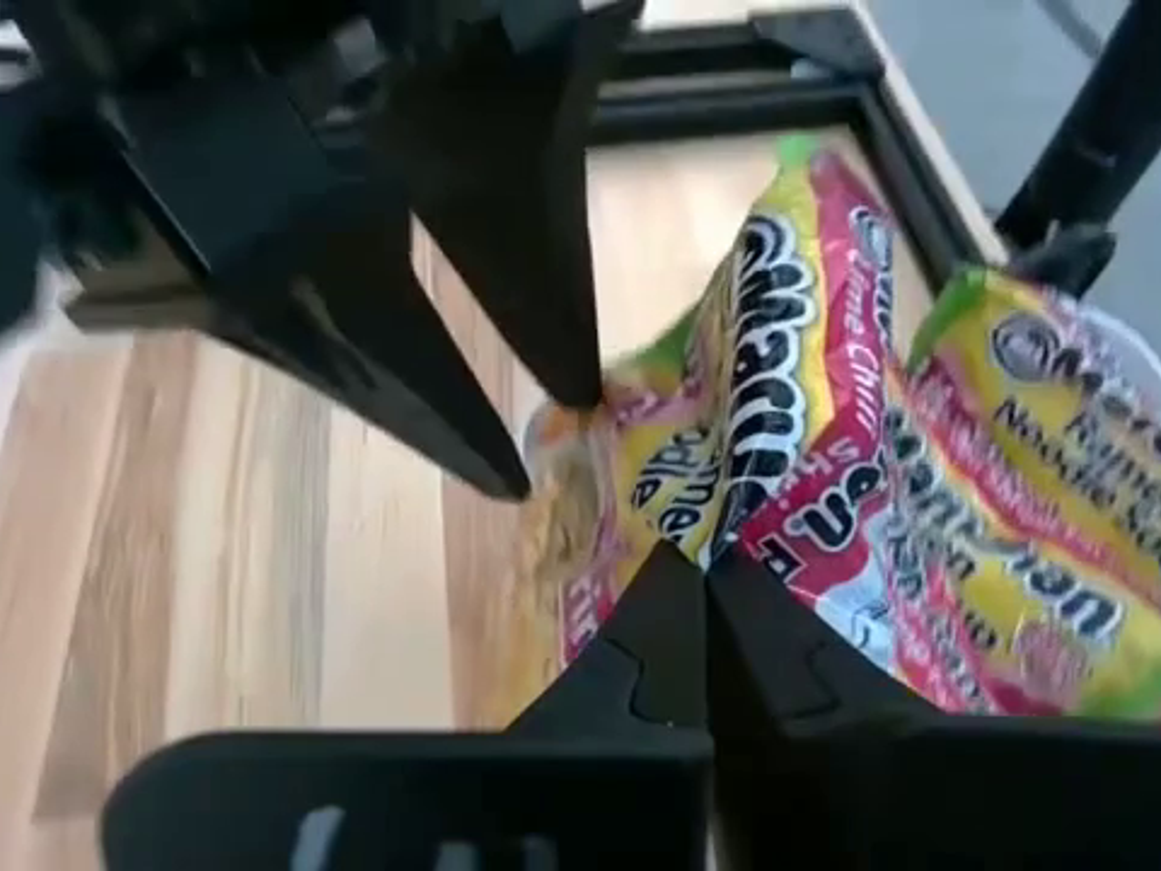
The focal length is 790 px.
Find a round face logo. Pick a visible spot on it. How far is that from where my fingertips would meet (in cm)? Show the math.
Where the fingertips would meet: pixel (684, 574), depth ≈ 10.9 cm
Round face logo: pixel (1024, 339), depth ≈ 22.4 cm
Forward = object depth - fingertip depth = 22.4 - 10.9 = 11.5 cm
Right of the fingertips ≈ 10.9 cm
Down from the fingertips ≈ -4.8 cm
Distance = √(forward² + right² + down²) = √(11.5² + 10.9² + (-4.8)²) = 16.6 cm
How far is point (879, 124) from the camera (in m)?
0.400
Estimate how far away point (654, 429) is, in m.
0.149
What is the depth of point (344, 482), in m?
0.309
